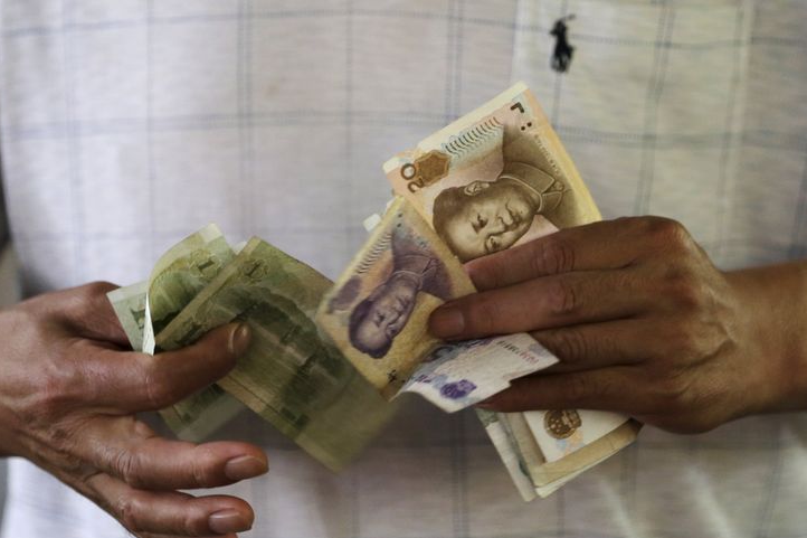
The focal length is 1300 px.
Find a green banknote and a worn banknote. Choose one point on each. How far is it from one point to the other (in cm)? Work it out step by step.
Green banknote: at (285, 355), depth ≈ 52.9 cm
Worn banknote: at (497, 214), depth ≈ 52.2 cm
Gap in the image plane ≈ 10.3 cm
Depth gap = 52.9 - 52.2 = 0.7 cm
Total distance = sqrt(gap in the image plane^2 + depth gap^2) = sqrt(10.3^2 + 0.7^2) = 10.3 cm
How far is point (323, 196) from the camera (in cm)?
55.3
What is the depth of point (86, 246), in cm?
57.4
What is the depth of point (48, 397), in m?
0.51
